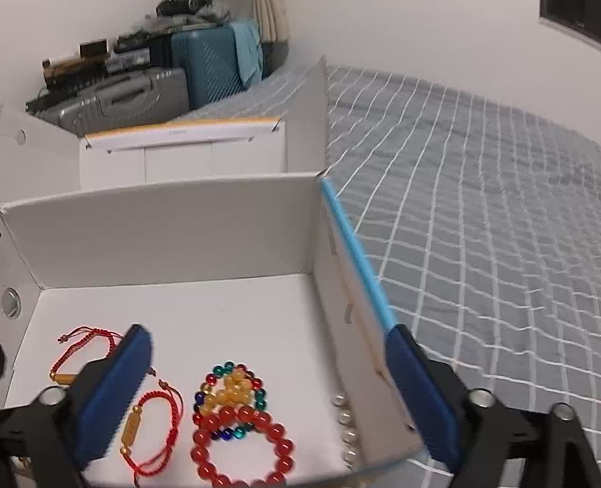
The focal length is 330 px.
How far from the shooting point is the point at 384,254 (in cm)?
39.0

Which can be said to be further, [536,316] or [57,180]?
[57,180]

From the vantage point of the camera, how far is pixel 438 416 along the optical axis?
2.73 inches

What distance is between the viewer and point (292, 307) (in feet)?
1.049

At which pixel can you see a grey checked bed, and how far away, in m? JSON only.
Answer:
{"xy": [502, 227], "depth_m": 0.475}

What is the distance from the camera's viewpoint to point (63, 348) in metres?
0.250

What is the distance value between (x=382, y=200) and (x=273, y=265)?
0.797 feet

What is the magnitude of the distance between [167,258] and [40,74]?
84.1 centimetres

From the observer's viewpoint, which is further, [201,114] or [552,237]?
[201,114]

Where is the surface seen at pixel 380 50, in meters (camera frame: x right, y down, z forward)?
(0.306, -0.709, 1.028)

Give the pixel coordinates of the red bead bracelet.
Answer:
[245, 449]

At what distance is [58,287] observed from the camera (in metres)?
0.305

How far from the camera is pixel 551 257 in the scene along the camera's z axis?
414 millimetres

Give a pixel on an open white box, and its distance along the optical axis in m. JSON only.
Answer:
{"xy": [167, 227], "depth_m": 0.287}

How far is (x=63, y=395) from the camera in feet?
0.199

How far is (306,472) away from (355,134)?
710 mm

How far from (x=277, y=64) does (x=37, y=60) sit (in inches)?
36.58

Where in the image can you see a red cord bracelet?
[151, 422]

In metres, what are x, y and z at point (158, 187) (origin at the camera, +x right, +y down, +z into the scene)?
(-0.122, -0.049, 0.262)

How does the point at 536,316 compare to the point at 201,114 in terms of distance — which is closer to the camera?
the point at 536,316

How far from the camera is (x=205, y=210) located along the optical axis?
0.285m
